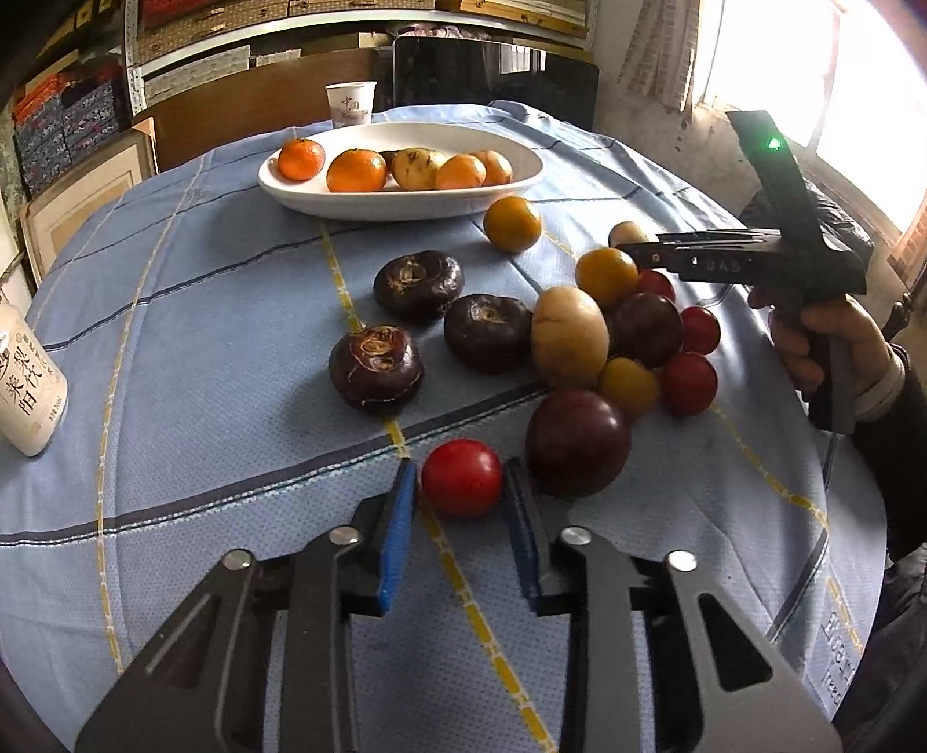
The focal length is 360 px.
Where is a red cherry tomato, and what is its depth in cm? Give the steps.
Pixel: (462, 476)
Endpoints: (422, 478), (501, 478)
Size in pixels = 501 - 422 = 79 px
Real size ~ 2.6 cm
Depth = focal length * real size / size in pixels = 360 * 2.6 / 79 = 11.8 cm
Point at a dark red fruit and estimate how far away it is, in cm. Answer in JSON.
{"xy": [577, 445], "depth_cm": 11.2}
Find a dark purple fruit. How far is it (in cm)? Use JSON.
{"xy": [487, 331], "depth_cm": 15.3}
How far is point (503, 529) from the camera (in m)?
0.119
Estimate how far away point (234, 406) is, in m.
0.140
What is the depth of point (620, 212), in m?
0.305
